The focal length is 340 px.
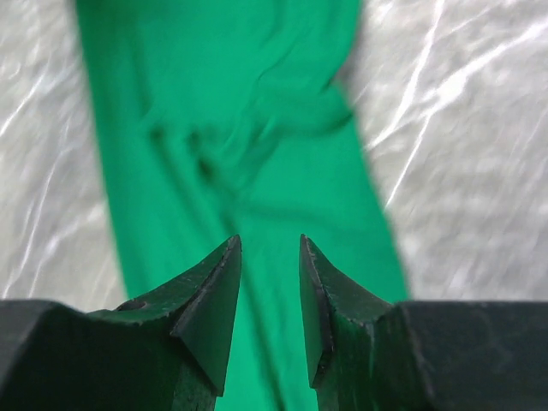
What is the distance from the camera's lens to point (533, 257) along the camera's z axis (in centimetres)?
22.5

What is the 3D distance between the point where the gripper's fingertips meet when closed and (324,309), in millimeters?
77

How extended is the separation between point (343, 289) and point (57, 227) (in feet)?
1.094

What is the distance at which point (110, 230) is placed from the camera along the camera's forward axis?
1.016 feet

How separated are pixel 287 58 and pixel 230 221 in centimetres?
13.7

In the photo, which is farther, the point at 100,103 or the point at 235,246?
the point at 100,103

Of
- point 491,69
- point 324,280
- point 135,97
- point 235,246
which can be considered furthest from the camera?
point 135,97

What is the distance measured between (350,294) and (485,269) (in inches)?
7.72

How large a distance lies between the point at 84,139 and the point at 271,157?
0.609 ft

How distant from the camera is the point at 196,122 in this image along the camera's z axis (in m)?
0.282

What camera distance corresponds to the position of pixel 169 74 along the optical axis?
28.7cm

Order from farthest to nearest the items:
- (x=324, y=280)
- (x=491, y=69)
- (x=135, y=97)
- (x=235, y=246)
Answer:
1. (x=135, y=97)
2. (x=491, y=69)
3. (x=235, y=246)
4. (x=324, y=280)

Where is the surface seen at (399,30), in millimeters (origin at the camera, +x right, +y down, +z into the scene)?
(87, -127, 244)

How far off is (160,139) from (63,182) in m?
0.116

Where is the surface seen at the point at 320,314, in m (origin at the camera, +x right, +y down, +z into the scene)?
(0.009, 0.024, 0.073)

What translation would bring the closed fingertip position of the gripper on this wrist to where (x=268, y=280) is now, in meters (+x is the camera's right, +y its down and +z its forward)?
(-0.005, 0.043, 0.121)

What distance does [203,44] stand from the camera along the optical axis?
27.9cm

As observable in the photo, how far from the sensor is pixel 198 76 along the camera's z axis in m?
0.281

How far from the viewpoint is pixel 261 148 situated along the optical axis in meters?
0.269

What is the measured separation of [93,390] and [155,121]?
0.280 metres

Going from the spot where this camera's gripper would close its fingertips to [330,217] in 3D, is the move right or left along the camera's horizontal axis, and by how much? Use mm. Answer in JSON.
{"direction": "right", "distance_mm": 43}

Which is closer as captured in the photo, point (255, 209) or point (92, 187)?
point (255, 209)

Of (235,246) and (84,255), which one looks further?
(84,255)

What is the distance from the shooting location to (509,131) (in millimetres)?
227

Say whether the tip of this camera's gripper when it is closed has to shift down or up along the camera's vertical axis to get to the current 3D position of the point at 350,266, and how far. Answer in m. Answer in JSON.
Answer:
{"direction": "down", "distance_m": 0.029}

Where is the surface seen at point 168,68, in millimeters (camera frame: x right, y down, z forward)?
(-97, -117, 287)

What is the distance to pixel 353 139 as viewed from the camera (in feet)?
0.829
